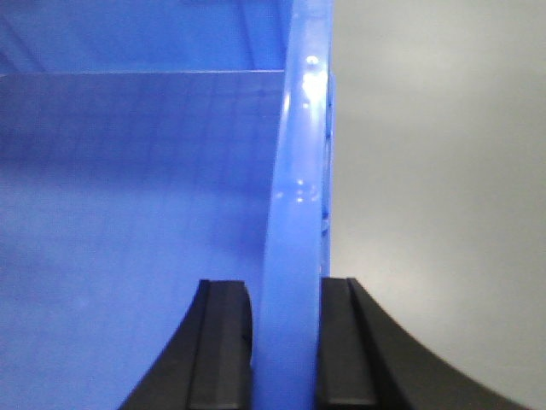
[request] Tell me the distance from the viewpoint to the spot at (48, 322).
[reply] 27.8 cm
[request] Check whether the distance from the camera to the spot at (171, 59) exceeds 20 cm.
[reply] yes
[request] Can you tell how far the spot at (319, 109) is from the camera?
[reply] 15.9 cm
[request] Pick the farther one: the spot at (189, 148) or the spot at (253, 313).
[reply] the spot at (189, 148)
[request] How much distance separates the camera from the spot at (170, 129)?
[reply] 34.0 cm
[request] What's the camera depth reading for the spot at (146, 38)?
[reply] 31.6 cm
[request] Can you measure the spot at (319, 109) to the spot at (48, 322)?
[reply] 23.4 cm
